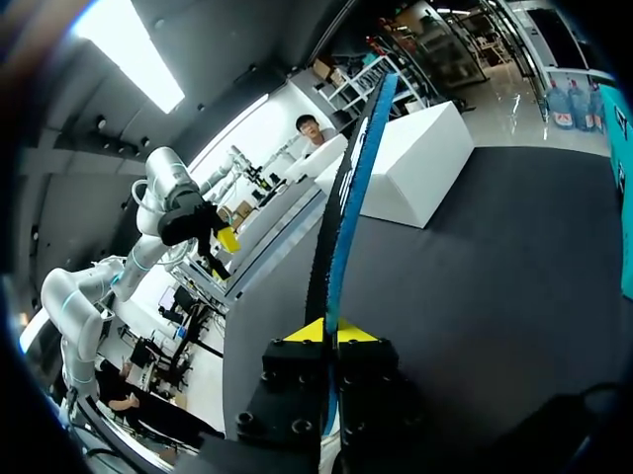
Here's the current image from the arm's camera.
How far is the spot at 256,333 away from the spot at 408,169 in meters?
~0.57 m.

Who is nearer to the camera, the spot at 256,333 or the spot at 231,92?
The spot at 256,333.

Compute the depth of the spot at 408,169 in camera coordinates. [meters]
~0.33 m.

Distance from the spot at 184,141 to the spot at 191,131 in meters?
~0.26 m.

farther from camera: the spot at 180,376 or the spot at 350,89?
The spot at 350,89.

